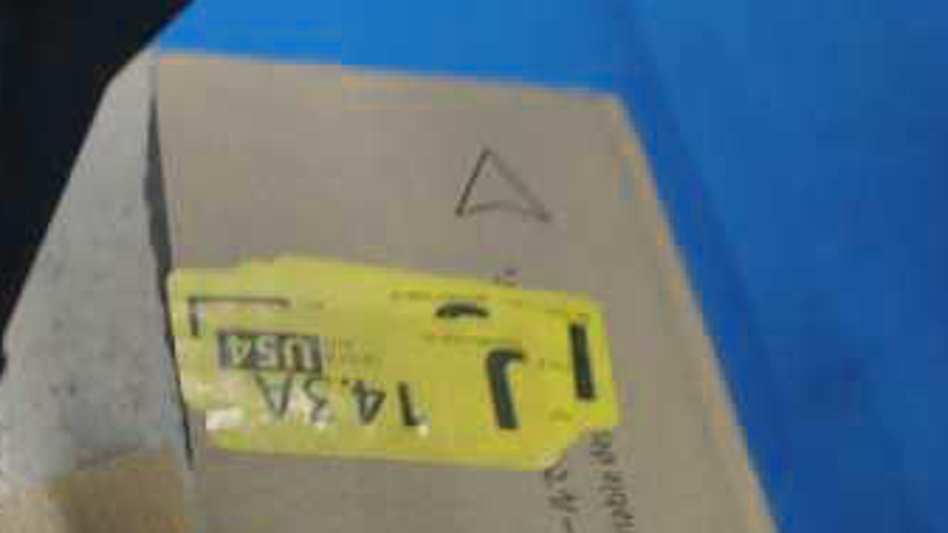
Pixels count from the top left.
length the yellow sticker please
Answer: 5.9 centimeters.
